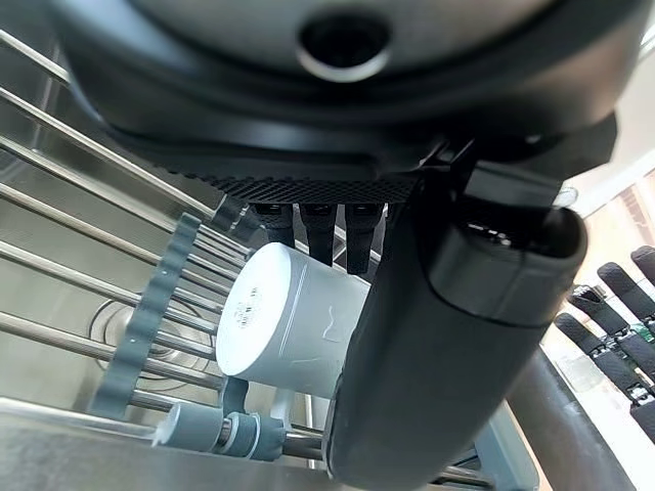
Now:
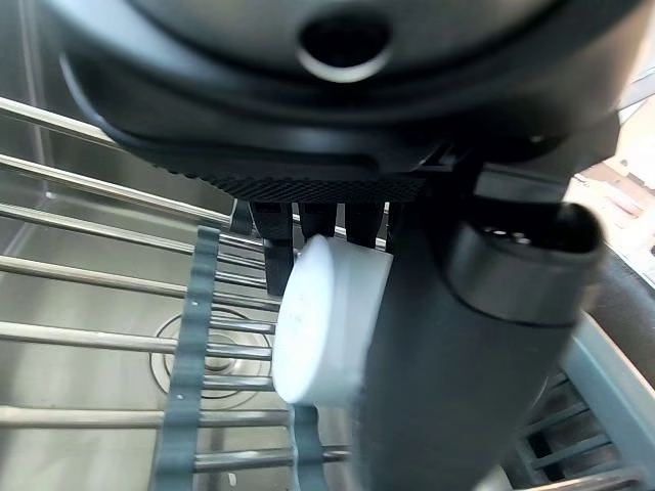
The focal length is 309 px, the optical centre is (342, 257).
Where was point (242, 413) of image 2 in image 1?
[183, 370]
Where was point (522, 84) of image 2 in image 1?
on the gripper
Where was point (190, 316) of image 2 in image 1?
[157, 281]
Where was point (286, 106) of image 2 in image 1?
on the gripper
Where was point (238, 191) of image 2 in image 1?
on the gripper
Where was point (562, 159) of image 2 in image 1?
on the gripper
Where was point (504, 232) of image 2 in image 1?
on the gripper
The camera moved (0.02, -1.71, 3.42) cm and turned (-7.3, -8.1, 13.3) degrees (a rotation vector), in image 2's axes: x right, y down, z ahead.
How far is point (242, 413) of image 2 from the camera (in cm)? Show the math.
Same point in image 1: (183, 370)
Lens distortion: small
Corrected for the turn = (183, 370) rotated by (7.3, 8.1, -13.3) degrees = (262, 348)
Shift in y = 348 - 413 = -65 px
Pixels from centre = 348 - 257 = 91 px
Depth = (focal length * move down - pixels from centre * move ahead) / shift = (309 * (-1.71) - 91 * 3.42) / (-65) = (-528.39 - 311.22) / (-65) = -839.61 / (-65) = 12.9 cm
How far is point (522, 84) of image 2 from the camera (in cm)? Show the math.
Same point in image 1: it moves with the camera, so can't triangulate
Depth by eye ~ 4.3 cm
